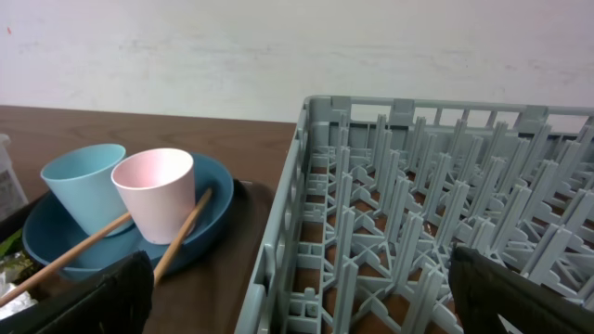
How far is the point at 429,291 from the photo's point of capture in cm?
20.6

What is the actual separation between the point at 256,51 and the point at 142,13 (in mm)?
226

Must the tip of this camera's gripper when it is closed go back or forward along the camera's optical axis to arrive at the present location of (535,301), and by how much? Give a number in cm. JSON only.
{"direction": "back", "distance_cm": 3.2}

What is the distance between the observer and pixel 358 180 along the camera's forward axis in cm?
43.2

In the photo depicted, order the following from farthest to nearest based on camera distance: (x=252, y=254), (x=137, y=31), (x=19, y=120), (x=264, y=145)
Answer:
(x=19, y=120), (x=137, y=31), (x=264, y=145), (x=252, y=254)

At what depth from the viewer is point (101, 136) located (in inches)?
22.22

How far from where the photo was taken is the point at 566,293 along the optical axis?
264 millimetres

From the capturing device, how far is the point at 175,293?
0.278 metres

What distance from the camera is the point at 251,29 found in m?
0.548

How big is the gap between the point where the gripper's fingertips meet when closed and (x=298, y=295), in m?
0.182

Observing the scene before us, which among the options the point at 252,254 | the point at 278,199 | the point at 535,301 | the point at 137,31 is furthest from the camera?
the point at 137,31

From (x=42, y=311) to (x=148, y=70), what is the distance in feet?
2.124

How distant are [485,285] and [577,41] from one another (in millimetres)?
632

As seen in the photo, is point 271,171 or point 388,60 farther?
point 388,60

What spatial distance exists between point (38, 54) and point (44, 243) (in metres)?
0.559

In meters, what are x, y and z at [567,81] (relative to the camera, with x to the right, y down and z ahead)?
(0.476, -0.147, 0.520)

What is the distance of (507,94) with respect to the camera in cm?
54.3

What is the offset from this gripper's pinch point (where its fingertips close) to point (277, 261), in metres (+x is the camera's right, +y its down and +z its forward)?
(-0.012, 0.033, 0.119)

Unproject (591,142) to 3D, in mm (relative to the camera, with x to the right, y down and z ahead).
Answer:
(424, -33, 426)

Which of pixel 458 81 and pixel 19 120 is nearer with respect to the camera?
pixel 458 81

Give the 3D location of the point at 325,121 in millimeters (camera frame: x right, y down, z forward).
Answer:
(49, -70, 471)

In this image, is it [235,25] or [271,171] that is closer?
[271,171]

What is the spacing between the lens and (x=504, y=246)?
0.304 m

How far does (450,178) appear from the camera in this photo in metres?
0.426

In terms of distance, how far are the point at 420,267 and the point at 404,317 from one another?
0.056m

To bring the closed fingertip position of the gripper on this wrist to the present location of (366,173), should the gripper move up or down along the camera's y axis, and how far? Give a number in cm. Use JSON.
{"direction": "up", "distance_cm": 2.4}
